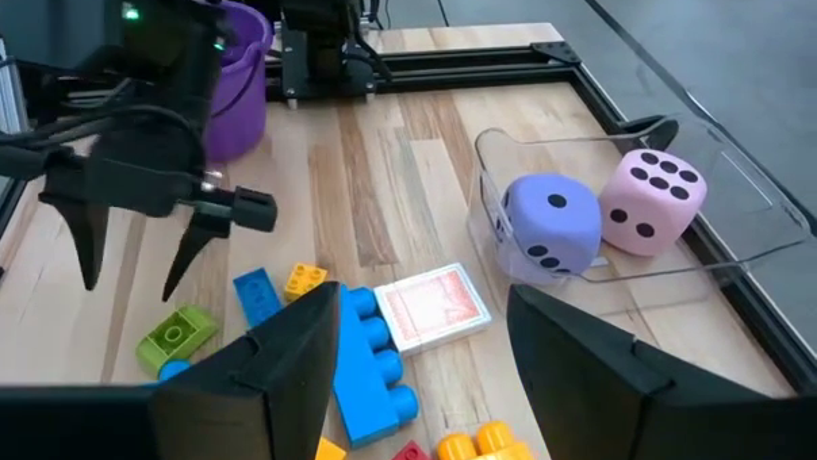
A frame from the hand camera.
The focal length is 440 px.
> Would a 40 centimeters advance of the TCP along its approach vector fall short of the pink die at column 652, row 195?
No
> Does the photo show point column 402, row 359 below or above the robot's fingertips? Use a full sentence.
Point column 402, row 359 appears below the robot's fingertips in the photo.
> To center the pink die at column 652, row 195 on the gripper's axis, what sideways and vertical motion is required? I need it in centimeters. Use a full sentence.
Aligning the claw with the pink die at column 652, row 195 in the gripper's own frame takes 24.1 centimeters right and 6.3 centimeters down.
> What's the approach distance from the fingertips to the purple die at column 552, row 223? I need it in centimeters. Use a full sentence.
Along where the gripper points, the separation between its tips and the purple die at column 552, row 223 is 26.1 centimeters.
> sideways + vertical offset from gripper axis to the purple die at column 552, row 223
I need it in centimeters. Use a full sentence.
To center the purple die at column 552, row 223 on the tool axis, the gripper moves 13.4 centimeters right and 7.7 centimeters down.
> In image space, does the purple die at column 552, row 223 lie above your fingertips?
Yes.
